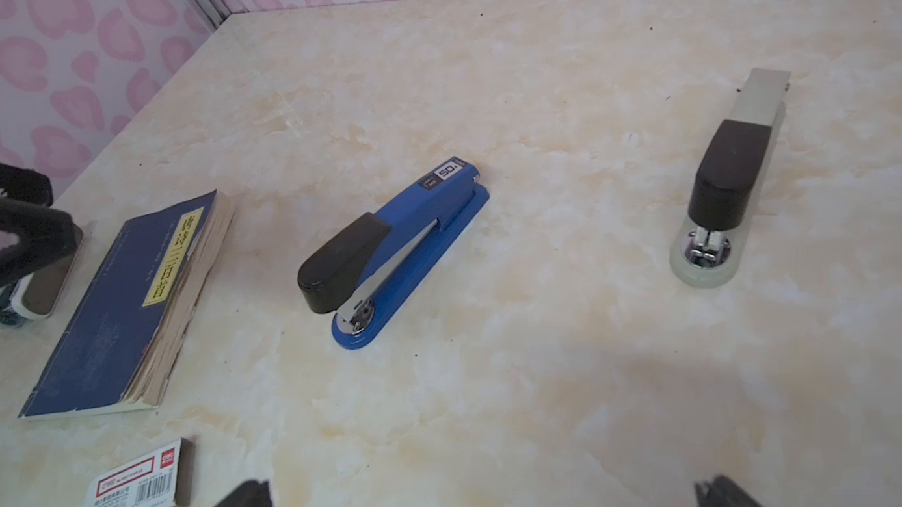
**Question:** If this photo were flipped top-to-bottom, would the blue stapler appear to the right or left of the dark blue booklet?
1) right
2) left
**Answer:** 1

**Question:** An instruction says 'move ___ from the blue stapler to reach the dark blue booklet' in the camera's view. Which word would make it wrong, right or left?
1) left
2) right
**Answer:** 2

